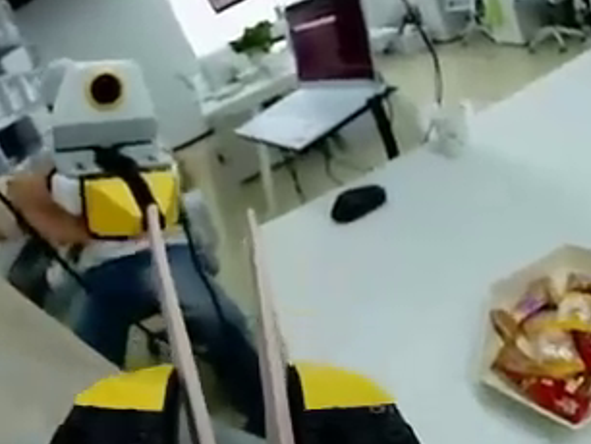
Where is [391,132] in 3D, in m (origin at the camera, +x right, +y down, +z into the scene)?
(0.257, -0.231, 1.049)

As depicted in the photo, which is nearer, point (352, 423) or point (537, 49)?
point (352, 423)

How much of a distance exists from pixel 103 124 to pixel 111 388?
0.220 metres

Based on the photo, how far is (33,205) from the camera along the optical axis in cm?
29.6

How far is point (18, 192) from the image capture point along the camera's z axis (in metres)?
0.299

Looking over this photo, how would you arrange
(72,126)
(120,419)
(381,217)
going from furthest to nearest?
(381,217) → (72,126) → (120,419)

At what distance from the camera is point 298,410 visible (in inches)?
3.62

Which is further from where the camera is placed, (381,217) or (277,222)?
(277,222)

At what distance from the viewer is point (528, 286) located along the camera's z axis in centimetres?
39.6

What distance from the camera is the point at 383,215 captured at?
66.0cm

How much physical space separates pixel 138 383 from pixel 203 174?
3.827 m

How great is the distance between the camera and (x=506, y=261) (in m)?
0.463

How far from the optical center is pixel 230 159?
3.568 metres

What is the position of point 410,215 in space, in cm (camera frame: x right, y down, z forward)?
(18.2, -0.8, 63.1)

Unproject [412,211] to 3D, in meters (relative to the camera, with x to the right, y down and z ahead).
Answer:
(0.186, -0.014, 0.635)

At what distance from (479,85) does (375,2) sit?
7.325ft

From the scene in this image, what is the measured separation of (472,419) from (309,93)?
0.896m

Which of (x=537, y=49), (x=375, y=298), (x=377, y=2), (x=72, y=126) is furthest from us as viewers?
(x=377, y=2)

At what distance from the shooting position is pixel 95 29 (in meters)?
3.772

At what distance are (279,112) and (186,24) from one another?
3.660 m

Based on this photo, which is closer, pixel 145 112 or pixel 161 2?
pixel 145 112

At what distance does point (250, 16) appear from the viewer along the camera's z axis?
4034 millimetres

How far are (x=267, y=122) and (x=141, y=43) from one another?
12.333ft
